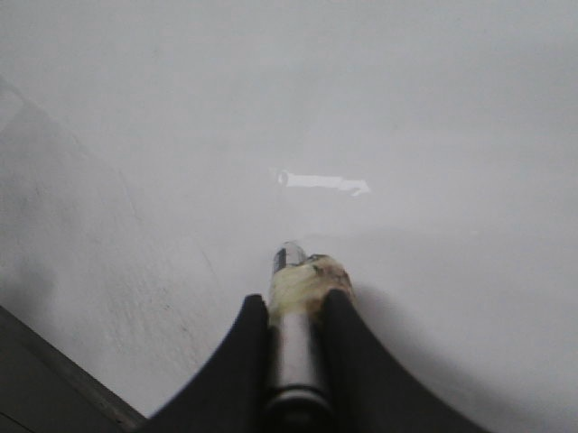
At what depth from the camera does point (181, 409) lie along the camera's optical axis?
0.07m

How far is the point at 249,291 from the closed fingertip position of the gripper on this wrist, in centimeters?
11.9

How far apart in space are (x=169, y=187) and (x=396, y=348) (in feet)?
0.53

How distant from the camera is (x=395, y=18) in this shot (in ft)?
0.55

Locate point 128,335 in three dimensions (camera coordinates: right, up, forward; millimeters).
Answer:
(-115, -90, 312)

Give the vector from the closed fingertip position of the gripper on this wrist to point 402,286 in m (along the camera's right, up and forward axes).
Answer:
(0.043, 0.000, 0.059)

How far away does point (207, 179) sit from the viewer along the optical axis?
247mm

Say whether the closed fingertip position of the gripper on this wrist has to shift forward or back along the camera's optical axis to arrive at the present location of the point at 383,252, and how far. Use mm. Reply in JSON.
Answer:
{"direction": "forward", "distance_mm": 63}

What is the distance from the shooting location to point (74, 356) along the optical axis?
364 mm

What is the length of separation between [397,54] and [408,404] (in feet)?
0.45

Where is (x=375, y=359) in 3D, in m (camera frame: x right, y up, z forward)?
(0.015, -0.028, 0.080)

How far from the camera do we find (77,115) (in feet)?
1.08

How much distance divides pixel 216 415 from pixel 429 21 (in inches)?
5.88

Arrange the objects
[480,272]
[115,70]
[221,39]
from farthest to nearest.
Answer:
[115,70]
[221,39]
[480,272]

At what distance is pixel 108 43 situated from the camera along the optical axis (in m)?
0.30

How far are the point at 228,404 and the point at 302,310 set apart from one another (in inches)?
1.50

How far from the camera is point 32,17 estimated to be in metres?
0.36

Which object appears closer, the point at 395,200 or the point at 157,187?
the point at 395,200

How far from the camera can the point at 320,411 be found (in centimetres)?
7.8

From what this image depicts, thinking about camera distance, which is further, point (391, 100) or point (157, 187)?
point (157, 187)

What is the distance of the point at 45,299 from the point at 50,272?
0.091ft

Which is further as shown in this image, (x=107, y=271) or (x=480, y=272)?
(x=107, y=271)

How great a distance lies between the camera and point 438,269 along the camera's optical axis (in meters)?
0.17

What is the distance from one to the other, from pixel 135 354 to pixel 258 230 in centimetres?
15.5

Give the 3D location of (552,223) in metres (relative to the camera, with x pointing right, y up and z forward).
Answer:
(0.082, -0.005, 0.141)

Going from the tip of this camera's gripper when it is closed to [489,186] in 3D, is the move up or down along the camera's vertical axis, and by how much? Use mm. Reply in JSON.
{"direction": "up", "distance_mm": 39}

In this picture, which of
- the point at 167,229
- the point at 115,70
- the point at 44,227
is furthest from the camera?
the point at 44,227
